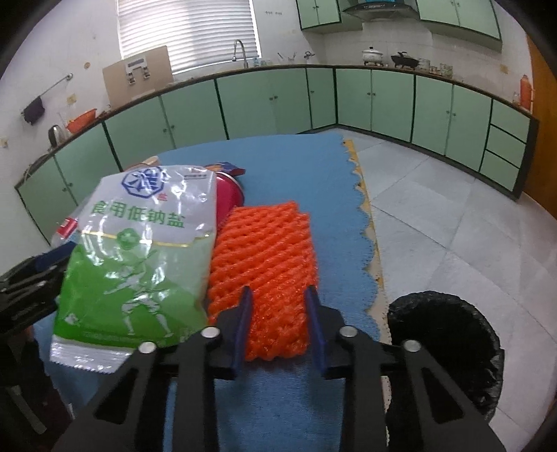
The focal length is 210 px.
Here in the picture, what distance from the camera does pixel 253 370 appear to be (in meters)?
0.111

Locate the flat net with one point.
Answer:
[265,264]

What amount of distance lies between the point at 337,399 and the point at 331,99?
2522mm

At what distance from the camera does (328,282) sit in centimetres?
14.7

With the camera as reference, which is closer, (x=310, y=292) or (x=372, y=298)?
(x=310, y=292)

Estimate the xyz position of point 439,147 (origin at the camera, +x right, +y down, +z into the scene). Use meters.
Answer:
(1.411, -0.787, 1.362)

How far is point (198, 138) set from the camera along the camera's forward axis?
1.415 meters

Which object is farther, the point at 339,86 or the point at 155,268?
the point at 339,86

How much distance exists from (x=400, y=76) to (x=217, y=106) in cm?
160.7

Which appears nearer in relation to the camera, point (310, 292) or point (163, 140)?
point (310, 292)

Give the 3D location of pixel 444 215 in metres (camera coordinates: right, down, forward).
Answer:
(0.899, -0.118, 0.906)

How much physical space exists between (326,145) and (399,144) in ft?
6.230

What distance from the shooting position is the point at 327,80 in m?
1.785

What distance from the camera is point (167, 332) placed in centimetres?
10.6

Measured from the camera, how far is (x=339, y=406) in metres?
0.087

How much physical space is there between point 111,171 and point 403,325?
5.659 feet

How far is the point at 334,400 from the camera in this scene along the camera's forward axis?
9.1 centimetres

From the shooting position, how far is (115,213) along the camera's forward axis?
11.7 cm
